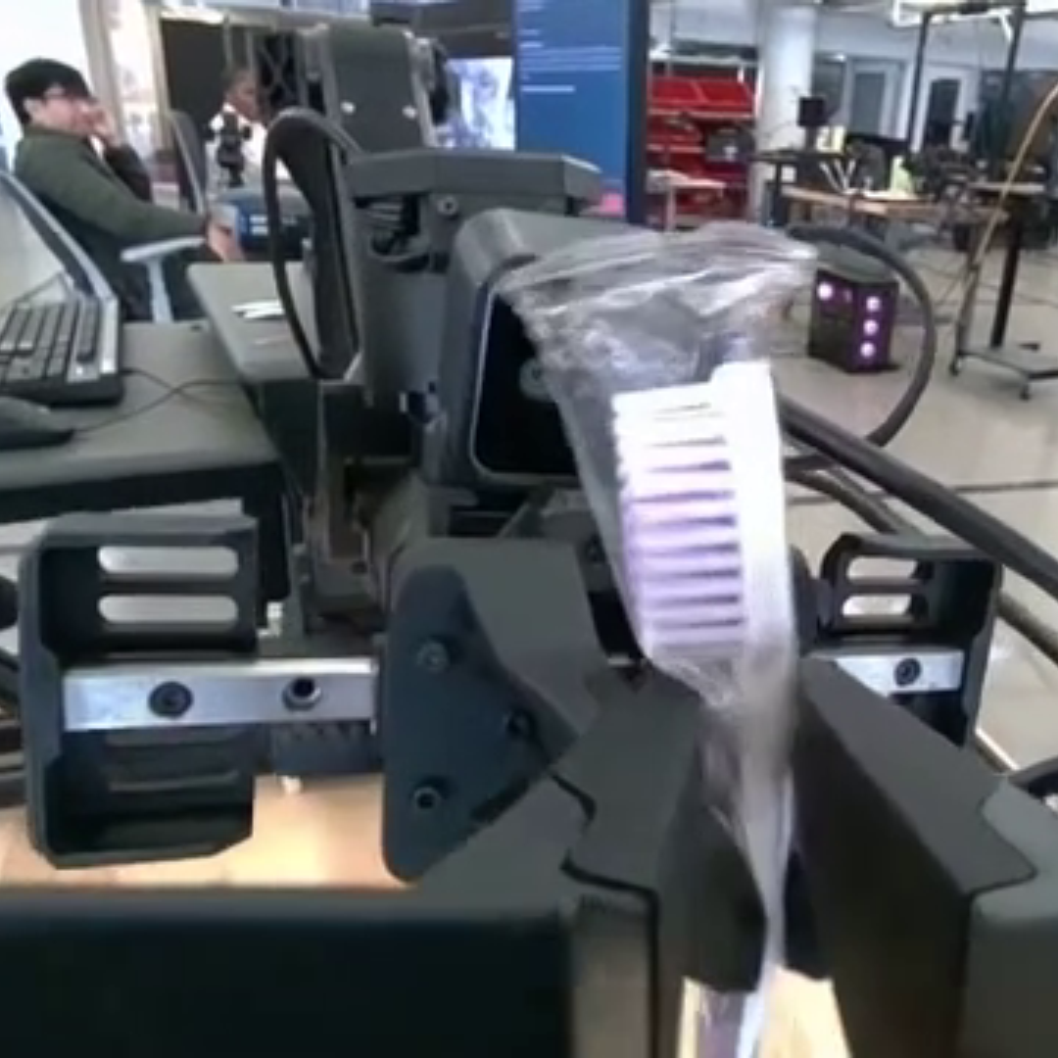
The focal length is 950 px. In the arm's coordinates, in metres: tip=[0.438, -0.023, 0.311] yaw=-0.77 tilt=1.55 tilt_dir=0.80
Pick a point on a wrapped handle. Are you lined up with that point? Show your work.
Wrapped handle: pixel (739, 780)
Going straight down, the gripper lands at: (744, 693)
Error right in the picture ≈ -0.002 m
Error up in the picture ≈ -0.010 m
Picture right, in the arm's axes = (cos(yaw), sin(yaw)) = (cos(-0.77), sin(-0.77)) = (0.718, -0.696)
Picture up, in the arm's axes = (-sin(yaw), cos(yaw)) = (0.696, 0.718)
Move = error right · picture right + error up · picture up = -0.002 · (0.718, -0.696) + (-0.010) · (0.696, 0.718) = (-0.008, -0.006) m
Goal = tip + move = (0.438, -0.023) + (-0.008, -0.006) = (0.430, -0.029) m
Length of the move = √((-0.008)² + (-0.006)²) = 0.010 m
Lined up (within 0.02 m)? 0.010 < 0.02, so yes
